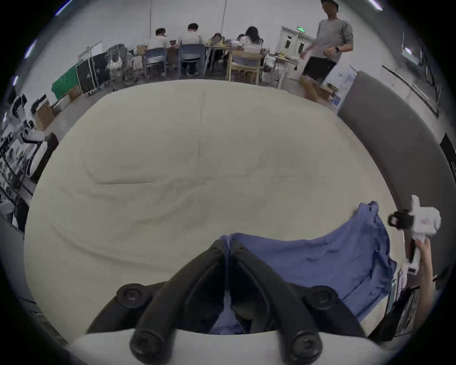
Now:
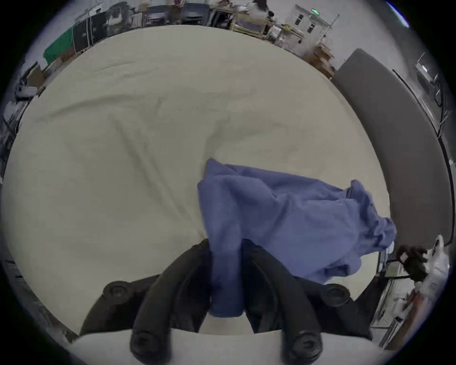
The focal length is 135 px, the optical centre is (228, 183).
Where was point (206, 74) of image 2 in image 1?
[228, 214]
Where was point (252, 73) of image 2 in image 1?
[276, 182]
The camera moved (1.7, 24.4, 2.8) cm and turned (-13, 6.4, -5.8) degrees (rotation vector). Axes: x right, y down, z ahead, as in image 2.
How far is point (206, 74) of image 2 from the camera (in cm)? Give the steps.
Same point in image 1: (228, 214)
Lens distortion: too large to triangulate
Estimated depth: about 23.8 cm
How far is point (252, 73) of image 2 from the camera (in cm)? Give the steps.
Same point in image 1: (276, 182)
Lens distortion: too large to triangulate
Estimated depth: about 29.4 cm
